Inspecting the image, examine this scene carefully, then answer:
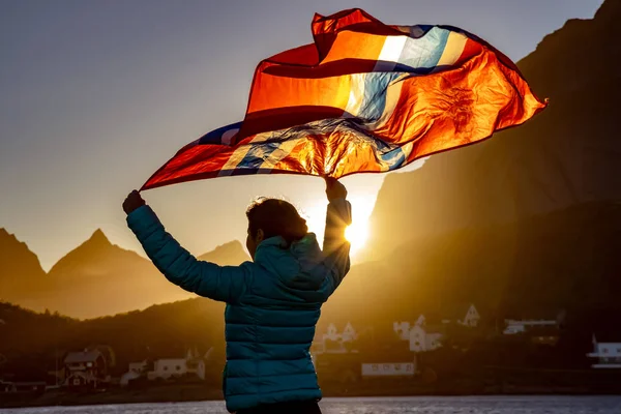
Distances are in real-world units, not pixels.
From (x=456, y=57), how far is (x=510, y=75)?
0.47m

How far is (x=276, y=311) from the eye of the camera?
3.58 metres

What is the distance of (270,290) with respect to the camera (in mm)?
3535

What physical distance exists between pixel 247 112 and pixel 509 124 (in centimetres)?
201

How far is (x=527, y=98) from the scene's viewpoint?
236 inches

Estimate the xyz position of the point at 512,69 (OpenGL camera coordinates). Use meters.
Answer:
(1.39, 0.94, -5.84)

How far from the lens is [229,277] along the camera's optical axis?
342cm

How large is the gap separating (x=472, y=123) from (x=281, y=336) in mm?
2809

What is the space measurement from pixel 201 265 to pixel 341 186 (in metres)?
1.28

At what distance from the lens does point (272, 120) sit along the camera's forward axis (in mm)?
4797

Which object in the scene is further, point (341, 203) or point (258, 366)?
point (341, 203)

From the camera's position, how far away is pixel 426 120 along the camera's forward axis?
5871mm

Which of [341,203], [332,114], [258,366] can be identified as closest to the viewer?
[258,366]

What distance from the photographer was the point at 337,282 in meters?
3.92

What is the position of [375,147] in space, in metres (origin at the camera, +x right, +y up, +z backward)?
(0.43, 0.40, -5.70)

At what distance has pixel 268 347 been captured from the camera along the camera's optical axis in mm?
3523

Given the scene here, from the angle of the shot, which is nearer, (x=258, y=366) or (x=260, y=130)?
(x=258, y=366)

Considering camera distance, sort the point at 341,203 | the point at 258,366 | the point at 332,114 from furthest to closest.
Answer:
the point at 332,114
the point at 341,203
the point at 258,366

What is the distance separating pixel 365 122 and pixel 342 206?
145 cm

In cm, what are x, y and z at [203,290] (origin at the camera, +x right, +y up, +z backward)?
(-43, -33, -342)

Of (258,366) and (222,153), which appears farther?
(222,153)

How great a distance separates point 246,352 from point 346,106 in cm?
238

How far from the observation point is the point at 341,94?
5500 mm
